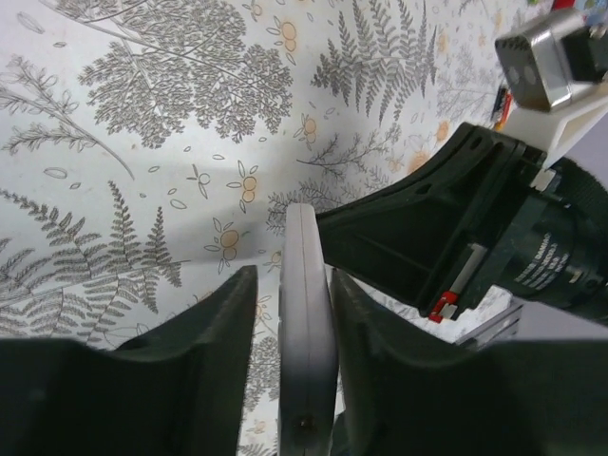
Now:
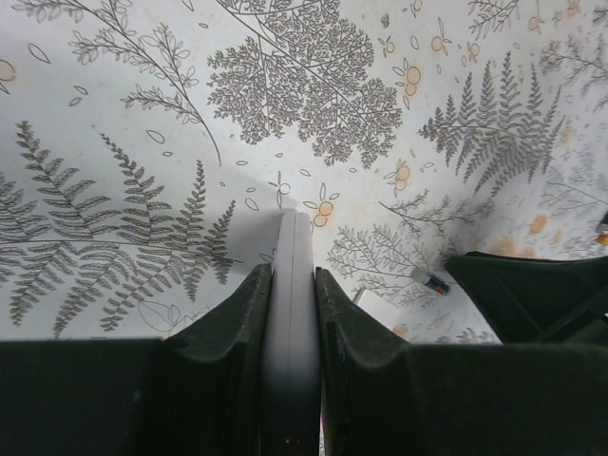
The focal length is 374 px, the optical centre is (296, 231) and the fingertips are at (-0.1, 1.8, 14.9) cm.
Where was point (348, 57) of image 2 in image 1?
[220, 32]
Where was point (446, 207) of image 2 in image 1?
[359, 143]
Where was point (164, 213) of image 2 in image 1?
[95, 243]
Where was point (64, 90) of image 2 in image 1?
out of view
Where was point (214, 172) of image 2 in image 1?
[129, 187]
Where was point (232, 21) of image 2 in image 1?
[88, 31]
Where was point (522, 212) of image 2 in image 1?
[425, 125]
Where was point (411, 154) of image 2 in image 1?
[311, 106]
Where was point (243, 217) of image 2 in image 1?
[175, 218]
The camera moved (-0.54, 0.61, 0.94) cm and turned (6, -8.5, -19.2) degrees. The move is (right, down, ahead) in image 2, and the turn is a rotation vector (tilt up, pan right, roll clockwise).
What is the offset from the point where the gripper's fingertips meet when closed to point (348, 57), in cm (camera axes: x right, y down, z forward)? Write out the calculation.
In image 1: (220, 32)
Lens distortion: small
With the camera's turn undone = (220, 32) rotated by (-6, 8.5, 19.2) degrees = (337, 76)
Parallax in y = 76 - 57 = 19 px
Pixels from centre = 76 - 231 = -155 px
Depth = (focal length × move down - pixels from centre × move ahead) / parallax = (374 × 0.61 - (-155) × 0.94) / 19 = (228.14 - (-145.7)) / 19 = 373.84 / 19 = 19.7 cm
Right of the camera = (x - centre x) × depth / focal length = (348 - 296) × 19.7 / 374 = 2.7 cm
Down from the camera = (y - centre y) × depth / focal length = (57 - 231) × 19.7 / 374 = -9.2 cm
Offset = (right, down, depth) - fingertips = (2.7, -9.2, 19.7) - (-0.1, 1.8, 14.9) = (2.8, -11.0, 4.8) cm
Between the fingers? no
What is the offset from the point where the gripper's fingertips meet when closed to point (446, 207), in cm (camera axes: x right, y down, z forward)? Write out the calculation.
In image 1: (359, 143)
Lens distortion: small, but the shift is too small to rely on once the turn is undone
Depth by eye ≈ 27.7 cm
Right of the camera = (x - centre x) × depth / focal length = (446 - 296) × 27.7 / 374 = 11.1 cm
Down from the camera = (y - centre y) × depth / focal length = (207 - 231) × 27.7 / 374 = -1.8 cm
Offset = (right, down, depth) - fingertips = (11.1, -1.8, 27.7) - (-0.1, 1.8, 14.9) = (11.2, -3.6, 12.8) cm
Between the fingers? no
